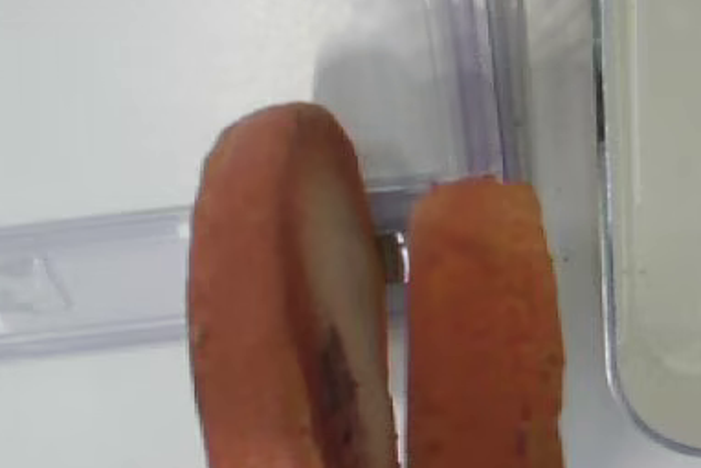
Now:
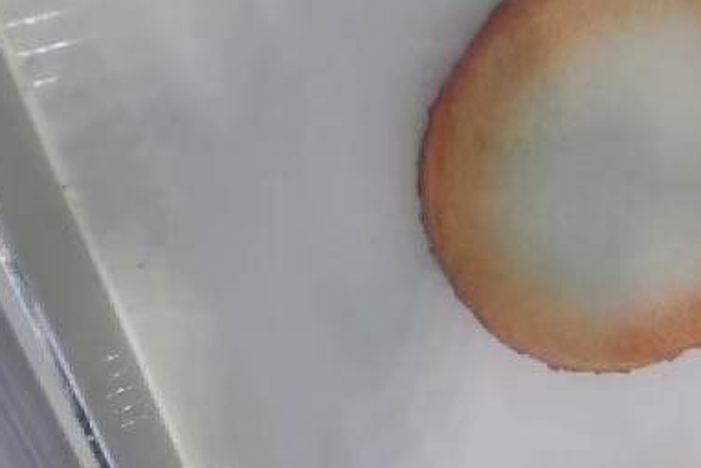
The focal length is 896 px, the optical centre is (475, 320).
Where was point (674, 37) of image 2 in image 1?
out of view
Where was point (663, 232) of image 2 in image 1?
out of view
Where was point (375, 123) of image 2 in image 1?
out of view
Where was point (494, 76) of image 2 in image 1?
out of view
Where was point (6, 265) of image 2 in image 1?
out of view
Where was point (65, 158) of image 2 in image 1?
out of view
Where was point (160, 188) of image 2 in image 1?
out of view
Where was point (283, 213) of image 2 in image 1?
out of view
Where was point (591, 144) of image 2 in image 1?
out of view
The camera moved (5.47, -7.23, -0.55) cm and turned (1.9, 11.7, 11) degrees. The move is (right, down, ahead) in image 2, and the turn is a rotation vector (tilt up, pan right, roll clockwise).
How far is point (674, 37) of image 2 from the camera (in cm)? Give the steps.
Match in image 1: out of view, so can't triangulate
Depth by eye ≈ 19.4 cm
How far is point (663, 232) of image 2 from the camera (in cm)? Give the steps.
Match in image 1: out of view, so can't triangulate
Depth by eye ≈ 20.9 cm
